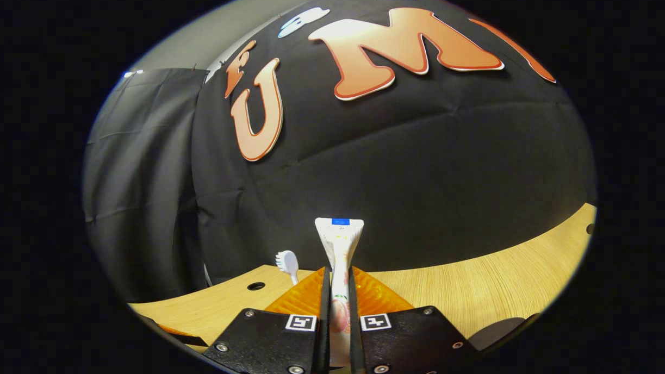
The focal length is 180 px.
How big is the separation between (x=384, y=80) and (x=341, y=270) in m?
0.304

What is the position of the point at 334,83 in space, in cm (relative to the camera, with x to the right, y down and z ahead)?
(0.3, -22.3, 27.6)

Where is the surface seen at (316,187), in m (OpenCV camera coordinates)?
(-0.031, 0.001, 0.345)

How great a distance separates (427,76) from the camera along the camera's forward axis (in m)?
0.190

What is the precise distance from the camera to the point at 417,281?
0.231 m

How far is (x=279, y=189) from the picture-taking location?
0.403 m

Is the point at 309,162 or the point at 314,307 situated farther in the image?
the point at 309,162

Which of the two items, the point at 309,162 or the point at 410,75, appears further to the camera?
the point at 309,162

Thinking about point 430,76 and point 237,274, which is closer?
point 430,76

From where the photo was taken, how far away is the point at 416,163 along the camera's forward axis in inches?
9.51

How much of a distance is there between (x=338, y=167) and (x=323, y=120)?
0.346 feet

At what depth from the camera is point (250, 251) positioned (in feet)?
1.695

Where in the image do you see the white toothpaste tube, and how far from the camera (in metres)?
(340, 254), 0.135 metres

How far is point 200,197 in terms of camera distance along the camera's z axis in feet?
1.761

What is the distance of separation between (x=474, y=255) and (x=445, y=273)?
0.067 metres

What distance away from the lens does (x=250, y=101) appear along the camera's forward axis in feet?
1.393

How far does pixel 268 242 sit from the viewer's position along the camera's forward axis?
18.51 inches

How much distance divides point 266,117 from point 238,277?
20.77 inches
